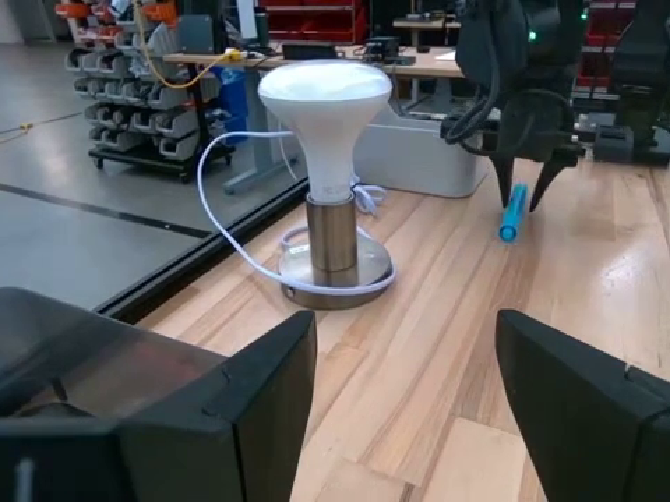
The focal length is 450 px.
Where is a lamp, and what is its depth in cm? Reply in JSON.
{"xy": [327, 95], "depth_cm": 29.2}
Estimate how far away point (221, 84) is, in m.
3.289
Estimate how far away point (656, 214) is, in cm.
50.4
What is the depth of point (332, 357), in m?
0.317
